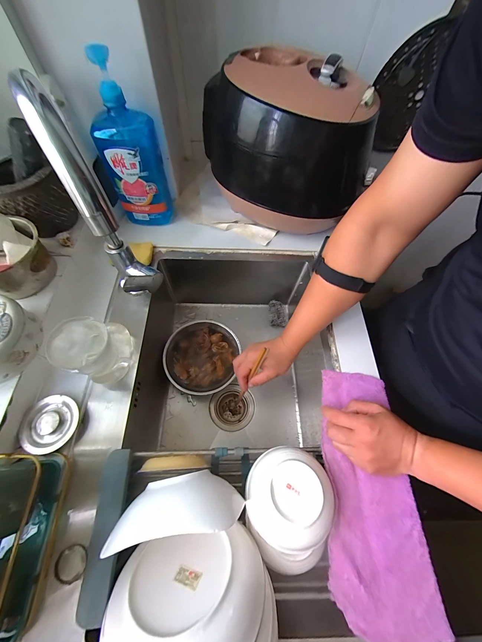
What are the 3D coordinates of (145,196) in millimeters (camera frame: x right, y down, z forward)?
(-205, -269, 529)

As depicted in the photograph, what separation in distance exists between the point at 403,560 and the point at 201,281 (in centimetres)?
62.1

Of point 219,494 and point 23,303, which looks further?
point 23,303

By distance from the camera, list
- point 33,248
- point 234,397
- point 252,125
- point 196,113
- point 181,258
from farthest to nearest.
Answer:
point 196,113 → point 234,397 → point 181,258 → point 252,125 → point 33,248

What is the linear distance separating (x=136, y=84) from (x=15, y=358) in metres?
0.594

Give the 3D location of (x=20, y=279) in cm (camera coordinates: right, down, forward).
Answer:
(-37.0, -7.0, 41.2)

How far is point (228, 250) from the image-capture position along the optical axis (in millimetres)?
584

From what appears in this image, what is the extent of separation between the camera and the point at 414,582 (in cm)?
32.4

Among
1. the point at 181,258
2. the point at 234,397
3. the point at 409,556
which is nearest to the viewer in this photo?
the point at 409,556

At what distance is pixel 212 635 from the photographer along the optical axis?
0.834 feet

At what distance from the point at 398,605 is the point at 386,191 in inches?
20.64

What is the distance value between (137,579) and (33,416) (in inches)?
10.71

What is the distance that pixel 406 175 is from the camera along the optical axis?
0.275m

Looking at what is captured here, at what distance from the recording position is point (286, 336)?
461mm

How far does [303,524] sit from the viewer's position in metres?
0.313

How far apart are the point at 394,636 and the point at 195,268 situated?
0.673 meters

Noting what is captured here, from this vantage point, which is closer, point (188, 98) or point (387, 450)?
point (387, 450)

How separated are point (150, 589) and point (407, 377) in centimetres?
51.4

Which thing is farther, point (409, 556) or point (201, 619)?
point (409, 556)

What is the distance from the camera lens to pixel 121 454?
0.385m

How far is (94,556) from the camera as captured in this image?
0.330m

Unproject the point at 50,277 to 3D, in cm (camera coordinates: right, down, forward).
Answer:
(-35.1, -8.1, 45.3)

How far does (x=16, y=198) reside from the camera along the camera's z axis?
1.337ft
